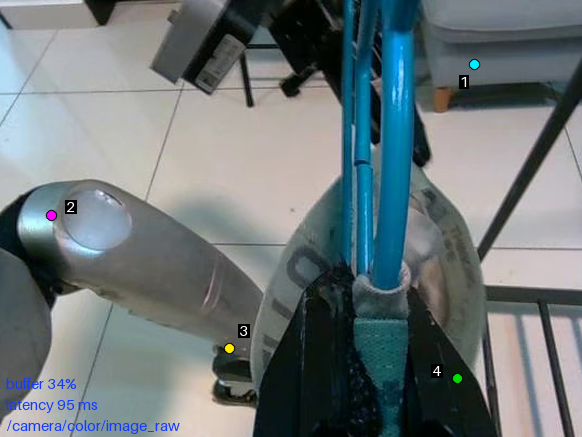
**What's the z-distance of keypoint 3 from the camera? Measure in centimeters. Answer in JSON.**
{"result_cm": 49.1}

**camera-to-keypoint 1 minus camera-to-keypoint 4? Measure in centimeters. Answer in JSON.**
{"result_cm": 88.8}

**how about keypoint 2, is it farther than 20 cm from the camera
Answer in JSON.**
{"result": true}

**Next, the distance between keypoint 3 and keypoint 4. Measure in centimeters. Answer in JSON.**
{"result_cm": 44.9}

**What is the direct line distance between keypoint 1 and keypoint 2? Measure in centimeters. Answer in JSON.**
{"result_cm": 93.1}

